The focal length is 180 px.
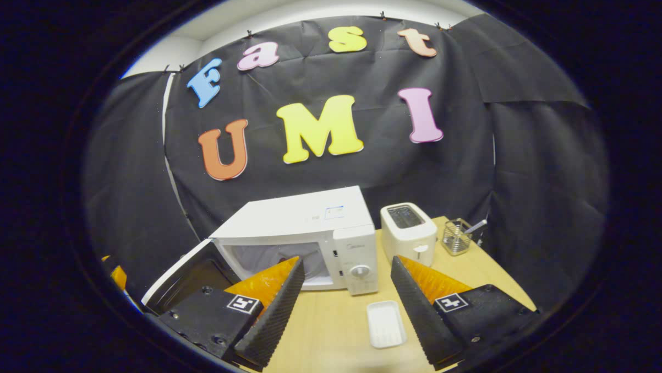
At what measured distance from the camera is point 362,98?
70.9 cm

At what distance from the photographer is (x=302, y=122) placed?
75.7 centimetres

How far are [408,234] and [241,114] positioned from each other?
0.875 m

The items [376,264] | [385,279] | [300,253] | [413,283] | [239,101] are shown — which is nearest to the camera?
[413,283]

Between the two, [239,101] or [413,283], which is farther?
[239,101]

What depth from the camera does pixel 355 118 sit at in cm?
73.6

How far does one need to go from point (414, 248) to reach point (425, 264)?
9.4 centimetres

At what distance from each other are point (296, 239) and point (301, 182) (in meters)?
0.495

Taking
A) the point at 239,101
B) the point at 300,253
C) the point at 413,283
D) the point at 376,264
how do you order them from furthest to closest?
the point at 239,101 > the point at 300,253 > the point at 376,264 > the point at 413,283

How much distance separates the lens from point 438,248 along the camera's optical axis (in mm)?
520

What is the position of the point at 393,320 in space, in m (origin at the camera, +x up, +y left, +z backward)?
(-0.361, -0.144, -0.281)

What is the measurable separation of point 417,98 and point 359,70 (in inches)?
12.54

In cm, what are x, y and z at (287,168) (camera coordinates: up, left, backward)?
(9.4, 20.3, -80.0)

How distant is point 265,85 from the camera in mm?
688

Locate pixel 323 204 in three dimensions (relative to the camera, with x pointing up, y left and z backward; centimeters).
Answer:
(-5.8, 2.0, -49.2)

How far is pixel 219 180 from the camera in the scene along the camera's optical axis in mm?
787

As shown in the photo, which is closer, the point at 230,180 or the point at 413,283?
the point at 413,283

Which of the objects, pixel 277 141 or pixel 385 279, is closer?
pixel 385 279

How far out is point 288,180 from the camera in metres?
0.811

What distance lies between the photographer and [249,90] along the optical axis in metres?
0.677

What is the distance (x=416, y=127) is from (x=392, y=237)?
56.8 cm

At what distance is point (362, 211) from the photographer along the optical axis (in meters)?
0.414

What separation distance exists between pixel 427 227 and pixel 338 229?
27.6cm
